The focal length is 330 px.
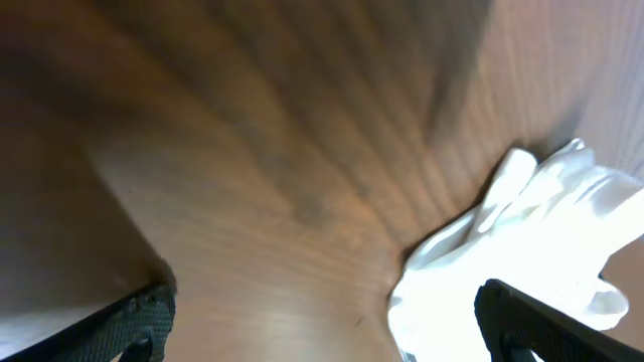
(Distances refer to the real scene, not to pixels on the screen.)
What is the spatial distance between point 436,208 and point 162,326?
127mm

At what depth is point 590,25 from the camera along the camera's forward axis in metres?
0.159

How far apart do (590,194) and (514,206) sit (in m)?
0.037

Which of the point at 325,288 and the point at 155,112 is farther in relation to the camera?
the point at 325,288

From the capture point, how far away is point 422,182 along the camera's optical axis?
143 mm

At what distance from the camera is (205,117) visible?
3.03 inches

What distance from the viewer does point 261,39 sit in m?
0.075

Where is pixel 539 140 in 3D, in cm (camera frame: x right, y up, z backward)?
(12.9, 2.5, -19.4)

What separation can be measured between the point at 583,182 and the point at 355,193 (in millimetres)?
127

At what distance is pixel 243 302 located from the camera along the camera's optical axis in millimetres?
117

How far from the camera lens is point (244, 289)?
11.4cm

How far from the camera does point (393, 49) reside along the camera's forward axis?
0.098 m

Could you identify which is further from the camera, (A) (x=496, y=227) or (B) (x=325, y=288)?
(A) (x=496, y=227)

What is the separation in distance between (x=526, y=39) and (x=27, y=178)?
0.170 metres

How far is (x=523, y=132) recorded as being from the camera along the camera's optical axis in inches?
6.94

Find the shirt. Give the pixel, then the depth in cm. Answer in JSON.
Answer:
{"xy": [544, 241], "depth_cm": 17.6}

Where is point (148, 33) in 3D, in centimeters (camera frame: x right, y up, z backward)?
(-3.4, 2.9, -6.3)
